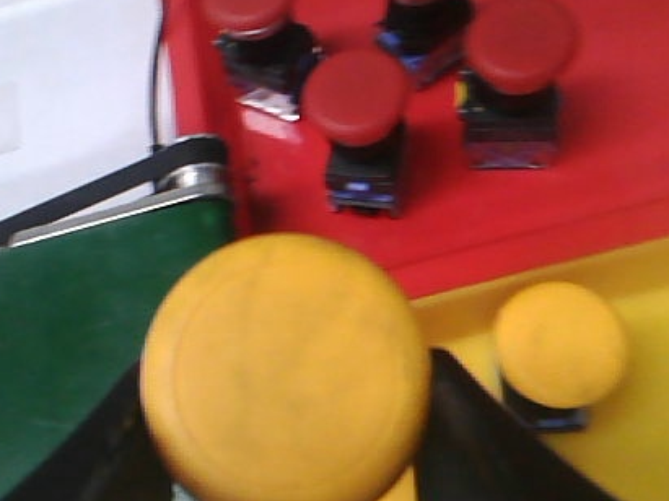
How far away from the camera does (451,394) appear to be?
0.336ft

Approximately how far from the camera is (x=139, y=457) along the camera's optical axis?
9.4 centimetres

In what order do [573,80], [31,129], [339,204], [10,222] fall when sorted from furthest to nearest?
[31,129] → [573,80] → [339,204] → [10,222]

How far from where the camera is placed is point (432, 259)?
0.31 m

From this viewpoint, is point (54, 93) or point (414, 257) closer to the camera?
point (414, 257)

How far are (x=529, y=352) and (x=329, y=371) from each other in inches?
6.31

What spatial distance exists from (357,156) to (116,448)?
225 millimetres

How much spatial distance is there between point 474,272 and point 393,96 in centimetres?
7.3

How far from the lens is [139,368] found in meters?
0.11

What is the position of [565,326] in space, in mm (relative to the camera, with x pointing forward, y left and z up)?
(249, -69, -22)

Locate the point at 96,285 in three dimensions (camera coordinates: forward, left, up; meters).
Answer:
(0.275, 0.082, -0.012)

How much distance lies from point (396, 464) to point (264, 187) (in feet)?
0.88

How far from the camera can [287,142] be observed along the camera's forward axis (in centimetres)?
36.4

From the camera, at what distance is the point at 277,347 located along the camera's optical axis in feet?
0.33

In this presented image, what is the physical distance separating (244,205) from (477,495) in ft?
0.89

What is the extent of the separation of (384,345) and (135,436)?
1.25 inches

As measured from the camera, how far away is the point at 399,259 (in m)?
0.34

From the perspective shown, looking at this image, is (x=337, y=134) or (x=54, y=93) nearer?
(x=337, y=134)

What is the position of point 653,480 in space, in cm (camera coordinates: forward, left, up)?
(30.2, -11.3, -8.1)

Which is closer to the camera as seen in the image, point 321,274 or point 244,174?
point 321,274

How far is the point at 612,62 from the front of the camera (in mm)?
363

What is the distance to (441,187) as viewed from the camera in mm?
349

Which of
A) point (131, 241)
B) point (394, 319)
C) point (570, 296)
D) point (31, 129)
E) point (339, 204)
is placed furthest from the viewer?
point (31, 129)
